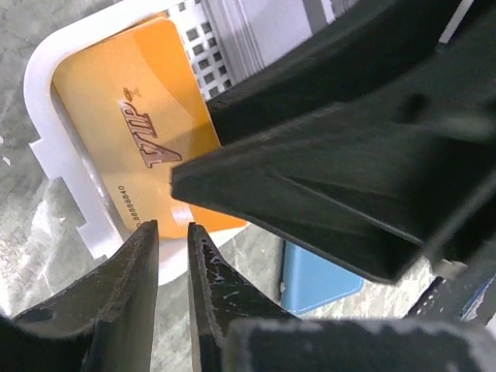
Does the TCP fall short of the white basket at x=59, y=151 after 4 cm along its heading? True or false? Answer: false
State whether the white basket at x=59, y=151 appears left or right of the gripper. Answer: It's left for the white basket at x=59, y=151.
